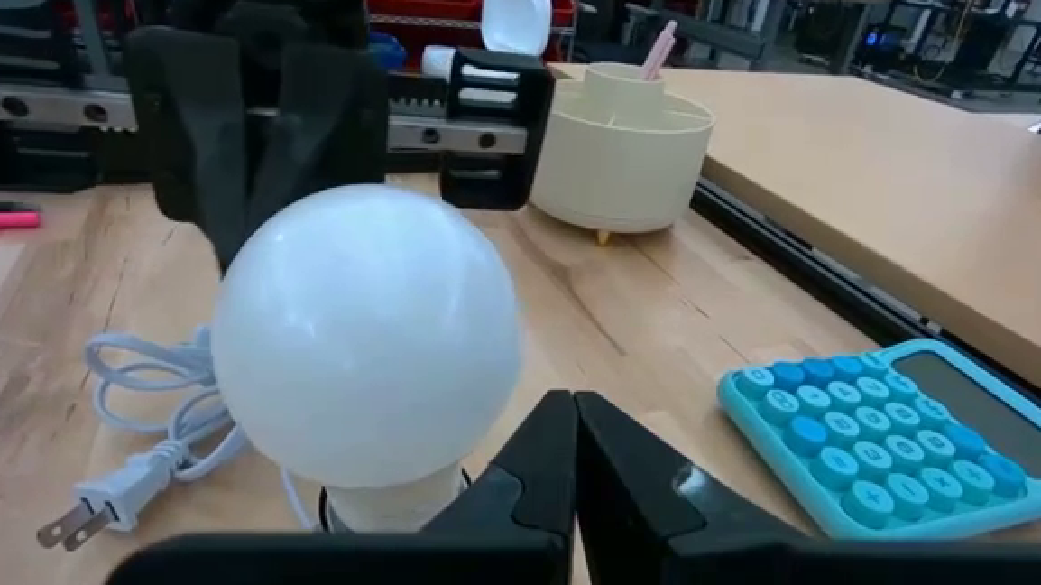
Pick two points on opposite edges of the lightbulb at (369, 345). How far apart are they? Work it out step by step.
Physical span ~ 5.8 cm
Endpoints: (274, 461), (470, 224)
Span in the image = sqrt((470 - 274)**2 + (461 - 224)**2) = 308 px
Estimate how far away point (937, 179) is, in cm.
67.9
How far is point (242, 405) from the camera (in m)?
0.105
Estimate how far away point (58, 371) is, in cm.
28.5
